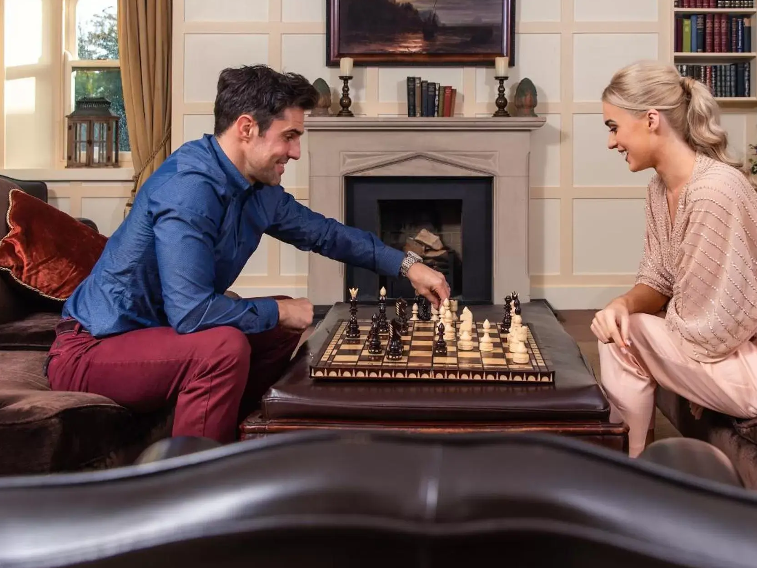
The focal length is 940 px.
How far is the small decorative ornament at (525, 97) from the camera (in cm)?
601.2
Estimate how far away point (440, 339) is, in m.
2.500
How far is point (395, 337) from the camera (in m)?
2.459
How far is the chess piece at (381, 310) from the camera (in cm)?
271.6
